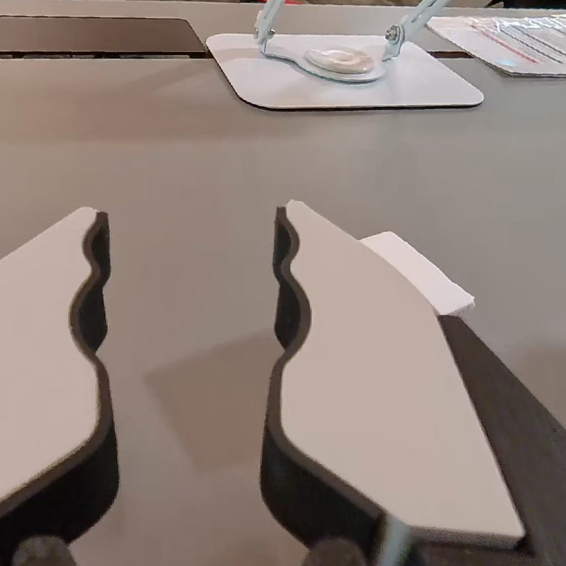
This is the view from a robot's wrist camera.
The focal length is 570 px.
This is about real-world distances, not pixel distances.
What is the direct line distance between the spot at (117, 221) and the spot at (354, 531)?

26.6 cm

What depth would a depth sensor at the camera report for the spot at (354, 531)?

6.9 cm

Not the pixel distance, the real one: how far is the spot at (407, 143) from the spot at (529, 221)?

10.8 cm

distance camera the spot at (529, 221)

38.1 cm

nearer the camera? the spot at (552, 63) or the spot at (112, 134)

the spot at (112, 134)

